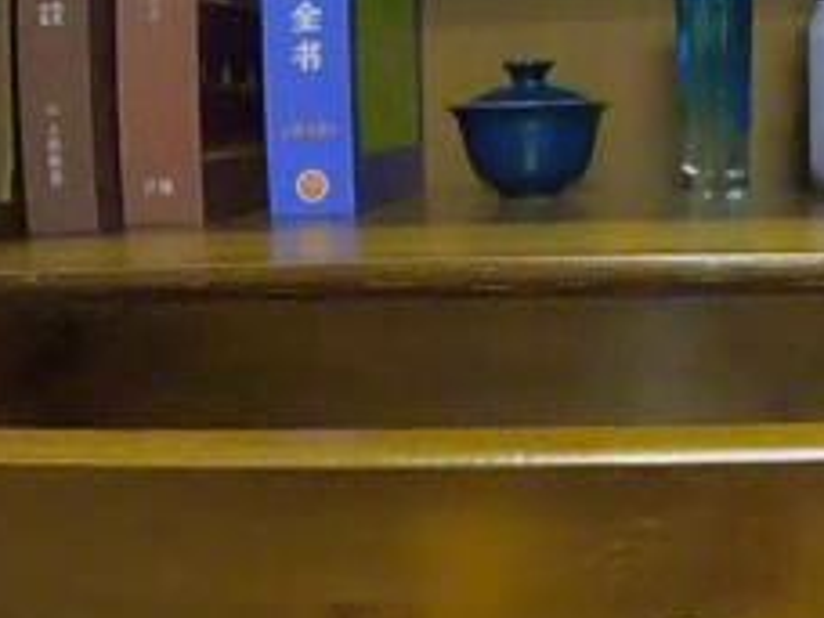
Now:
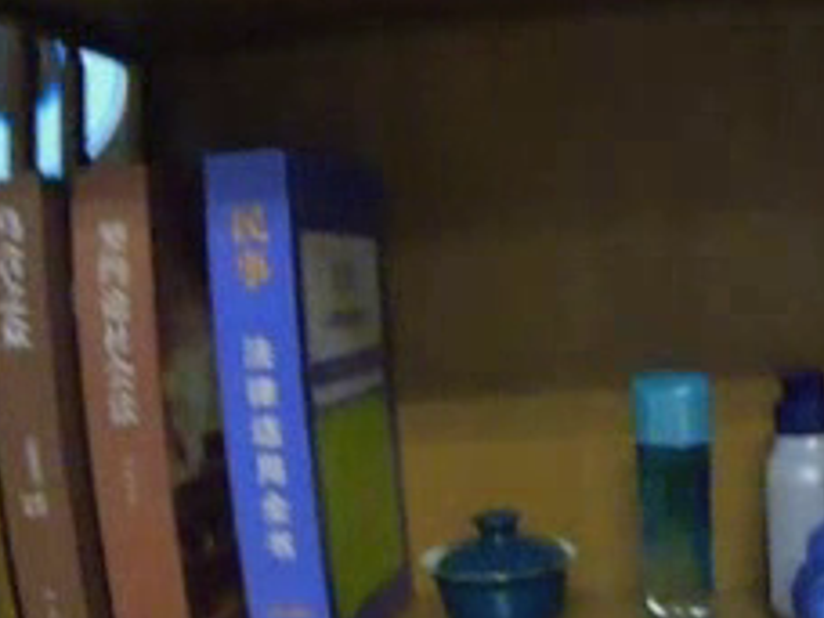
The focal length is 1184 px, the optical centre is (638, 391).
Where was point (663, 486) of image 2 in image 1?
[701, 35]
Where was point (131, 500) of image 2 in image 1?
[153, 15]
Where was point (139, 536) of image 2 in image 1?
[156, 53]
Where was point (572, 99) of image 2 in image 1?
out of view
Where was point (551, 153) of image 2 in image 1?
out of view
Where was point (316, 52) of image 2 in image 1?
out of view
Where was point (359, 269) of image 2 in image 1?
out of view
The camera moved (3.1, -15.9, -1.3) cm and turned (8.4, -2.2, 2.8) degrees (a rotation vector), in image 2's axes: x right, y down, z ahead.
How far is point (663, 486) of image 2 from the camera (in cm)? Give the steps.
Same point in image 1: (701, 35)
Lens distortion: too large to triangulate
Depth by eye ≈ 55.6 cm
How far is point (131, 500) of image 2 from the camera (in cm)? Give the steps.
Same point in image 1: (153, 15)
Lens distortion: too large to triangulate
Depth by eye ≈ 49.7 cm
